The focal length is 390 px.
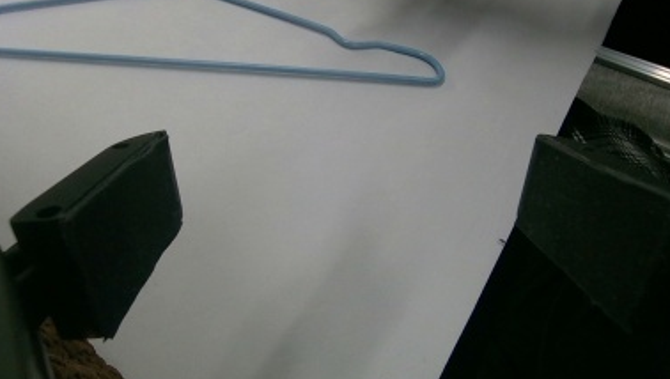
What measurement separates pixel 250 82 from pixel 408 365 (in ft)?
0.60

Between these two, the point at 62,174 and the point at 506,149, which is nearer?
the point at 62,174

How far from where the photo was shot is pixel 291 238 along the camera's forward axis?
0.588 feet

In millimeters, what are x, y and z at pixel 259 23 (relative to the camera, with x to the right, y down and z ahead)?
(-56, -122, 280)

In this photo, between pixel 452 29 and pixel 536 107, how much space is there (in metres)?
0.09

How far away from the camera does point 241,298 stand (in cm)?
16.1

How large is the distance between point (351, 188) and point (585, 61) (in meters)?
0.22

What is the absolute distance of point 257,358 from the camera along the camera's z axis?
0.484ft

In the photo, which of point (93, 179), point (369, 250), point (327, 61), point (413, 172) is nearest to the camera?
point (93, 179)

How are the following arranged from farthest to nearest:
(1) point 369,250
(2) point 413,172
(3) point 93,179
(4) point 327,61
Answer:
1. (4) point 327,61
2. (2) point 413,172
3. (1) point 369,250
4. (3) point 93,179

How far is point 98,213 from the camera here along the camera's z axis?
6.6 cm

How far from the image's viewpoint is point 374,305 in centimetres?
16.4

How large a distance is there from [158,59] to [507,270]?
24.5 centimetres

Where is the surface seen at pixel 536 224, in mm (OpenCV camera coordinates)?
(45, 8, 87)

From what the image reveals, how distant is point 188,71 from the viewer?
9.62 inches

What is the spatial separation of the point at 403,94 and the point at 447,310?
138mm

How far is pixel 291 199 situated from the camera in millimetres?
192

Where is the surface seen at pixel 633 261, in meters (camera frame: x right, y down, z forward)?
(0.050, 0.012, 0.065)

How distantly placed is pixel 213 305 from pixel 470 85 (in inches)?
8.15

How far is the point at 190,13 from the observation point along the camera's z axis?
0.925ft

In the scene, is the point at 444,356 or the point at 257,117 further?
the point at 257,117

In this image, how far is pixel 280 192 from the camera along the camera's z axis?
19.4 centimetres

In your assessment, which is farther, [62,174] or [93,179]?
[62,174]
